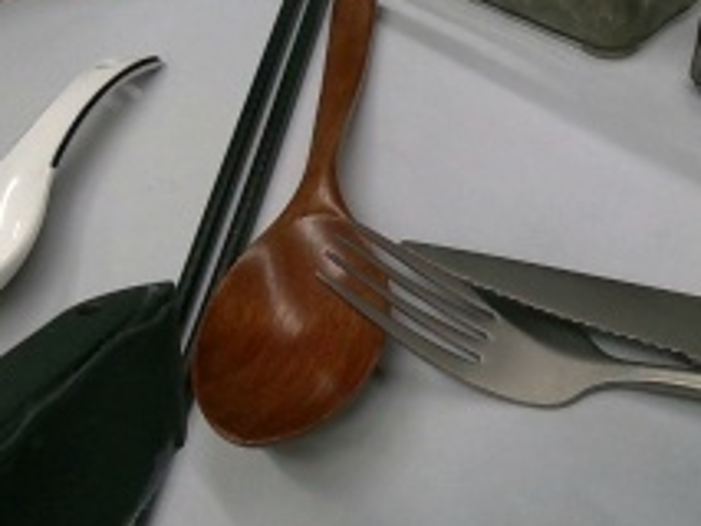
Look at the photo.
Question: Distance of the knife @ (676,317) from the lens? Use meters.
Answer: roughly 0.146 meters

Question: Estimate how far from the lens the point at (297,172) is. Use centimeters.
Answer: roughly 21.1 centimeters

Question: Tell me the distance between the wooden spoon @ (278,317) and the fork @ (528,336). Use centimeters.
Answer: roughly 5.5 centimeters

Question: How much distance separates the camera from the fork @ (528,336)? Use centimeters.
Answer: roughly 15.5 centimeters

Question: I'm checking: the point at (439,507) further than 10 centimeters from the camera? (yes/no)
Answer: yes

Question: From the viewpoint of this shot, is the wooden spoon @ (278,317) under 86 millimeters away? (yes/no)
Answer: no

